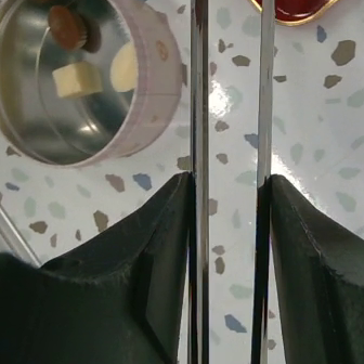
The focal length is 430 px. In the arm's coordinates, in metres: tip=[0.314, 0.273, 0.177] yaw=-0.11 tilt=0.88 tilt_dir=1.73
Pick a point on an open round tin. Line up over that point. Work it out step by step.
Open round tin: pixel (157, 111)
Going straight down, the gripper lands at: (303, 150)
Offset right in the picture ≈ -0.100 m
Offset up in the picture ≈ 0.028 m
Picture right, in the arm's axes = (cos(yaw), sin(yaw)) = (cos(-0.11), sin(-0.11)) = (0.994, -0.110)
Picture up, in the arm's axes = (-sin(yaw), cos(yaw)) = (0.110, 0.994)
Move = offset right · picture right + offset up · picture up = -0.100 · (0.994, -0.110) + 0.028 · (0.110, 0.994) = (-0.096, 0.039) m
Target = tip + move = (0.314, 0.273) + (-0.096, 0.039) = (0.218, 0.312) m
Length of the move = √((-0.096)² + 0.039²) = 0.104 m
Lined up to begin with (within 0.02 m)? 0.104 ≥ 0.02, so no
